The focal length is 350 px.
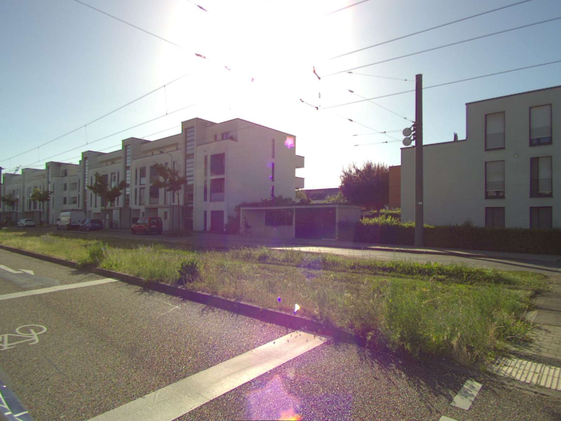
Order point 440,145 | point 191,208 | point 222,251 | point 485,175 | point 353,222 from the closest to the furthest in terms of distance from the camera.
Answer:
point 222,251
point 485,175
point 440,145
point 353,222
point 191,208

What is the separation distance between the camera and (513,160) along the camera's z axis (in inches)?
841

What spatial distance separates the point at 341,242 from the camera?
2420 centimetres

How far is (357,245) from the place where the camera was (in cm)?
2164

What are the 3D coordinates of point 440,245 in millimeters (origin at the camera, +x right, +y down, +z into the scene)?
(9098, 1916, 20243)

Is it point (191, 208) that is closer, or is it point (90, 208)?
point (191, 208)

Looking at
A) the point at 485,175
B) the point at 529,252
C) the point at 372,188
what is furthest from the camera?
the point at 372,188

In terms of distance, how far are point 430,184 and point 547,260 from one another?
10.4 meters

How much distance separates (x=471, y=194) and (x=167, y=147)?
38.1 metres

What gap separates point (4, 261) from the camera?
11731mm

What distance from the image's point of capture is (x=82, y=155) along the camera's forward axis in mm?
62226

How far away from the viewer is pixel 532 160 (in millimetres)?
20836

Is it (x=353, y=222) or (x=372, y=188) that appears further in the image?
(x=372, y=188)

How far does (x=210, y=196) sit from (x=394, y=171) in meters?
20.6

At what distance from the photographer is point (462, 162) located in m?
23.1

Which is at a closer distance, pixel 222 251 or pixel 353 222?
pixel 222 251

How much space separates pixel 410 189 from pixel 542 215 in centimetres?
763

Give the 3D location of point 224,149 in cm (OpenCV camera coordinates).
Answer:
(-607, -641, 3781)

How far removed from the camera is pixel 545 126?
67.5 feet

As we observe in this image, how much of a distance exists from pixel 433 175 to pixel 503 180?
405 cm

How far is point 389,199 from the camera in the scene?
27430 millimetres

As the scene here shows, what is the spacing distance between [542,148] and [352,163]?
14900mm

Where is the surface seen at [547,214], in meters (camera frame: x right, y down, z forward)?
(15.20, 0.23, 20.44)
